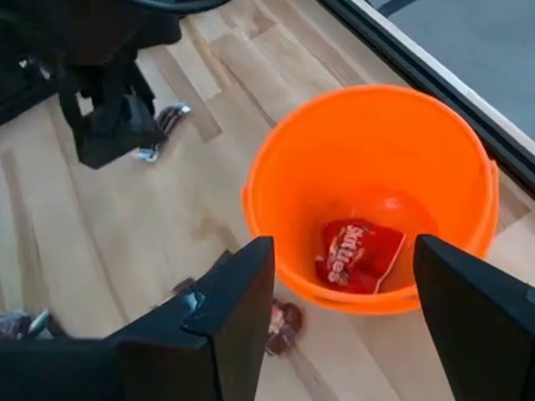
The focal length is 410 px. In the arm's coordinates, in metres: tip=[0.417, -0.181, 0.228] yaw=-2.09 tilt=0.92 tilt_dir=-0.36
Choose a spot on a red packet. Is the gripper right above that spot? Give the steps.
Red packet: at (357, 255)
Spot straight below the gripper: (396, 370)
Offset right in the image ≈ -0.022 m
Offset up in the image ≈ 0.082 m
Image right, in the arm's axes = (cos(yaw), sin(yaw)) = (cos(-2.09), sin(-2.09)) = (-0.496, -0.868)
Image up, in the arm's axes = (-sin(yaw), cos(yaw)) = (0.868, -0.496)
Move = offset right · image right + offset up · image up = -0.022 · (-0.496, -0.868) + 0.082 · (0.868, -0.496) = (0.082, -0.022) m
Goal = tip + move = (0.417, -0.181) + (0.082, -0.022) = (0.499, -0.203) m
Length of the move = √(0.082² + (-0.022)²) = 0.085 m
Lined up (within 0.02 m)? 0.085 ≥ 0.02, so no
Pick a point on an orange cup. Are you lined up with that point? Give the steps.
Orange cup: at (294, 178)
Spot straight below the gripper: (396, 370)
Offset right in the image ≈ -0.059 m
Offset up in the image ≈ 0.121 m
Image right, in the arm's axes = (cos(yaw), sin(yaw)) = (cos(-2.09), sin(-2.09)) = (-0.496, -0.868)
Image up, in the arm's axes = (-sin(yaw), cos(yaw)) = (0.868, -0.496)
Move = offset right · image right + offset up · image up = -0.059 · (-0.496, -0.868) + 0.121 · (0.868, -0.496) = (0.134, -0.009) m
Goal = tip + move = (0.417, -0.181) + (0.134, -0.009) = (0.551, -0.190) m
Length of the move = √(0.134² + (-0.009)²) = 0.134 m
Lined up (within 0.02 m)? 0.134 ≥ 0.02, so no
